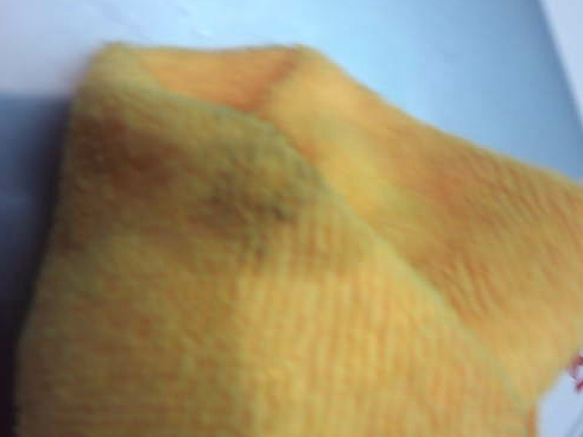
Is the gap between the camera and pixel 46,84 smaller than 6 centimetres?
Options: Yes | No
No
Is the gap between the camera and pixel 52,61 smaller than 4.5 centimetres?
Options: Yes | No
No
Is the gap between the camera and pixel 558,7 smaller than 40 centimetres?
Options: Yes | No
Yes
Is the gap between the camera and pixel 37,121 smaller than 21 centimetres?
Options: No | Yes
Yes
